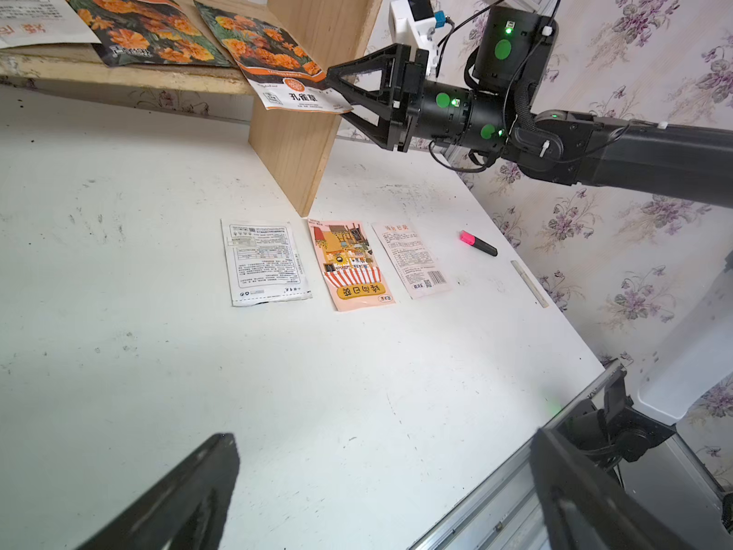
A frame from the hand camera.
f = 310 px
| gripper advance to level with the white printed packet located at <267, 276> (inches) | 12.9 |
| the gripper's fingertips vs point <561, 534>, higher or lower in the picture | higher |
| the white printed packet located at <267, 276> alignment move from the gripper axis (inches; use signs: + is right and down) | [-6.6, 4.6] |
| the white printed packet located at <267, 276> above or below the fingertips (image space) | above |
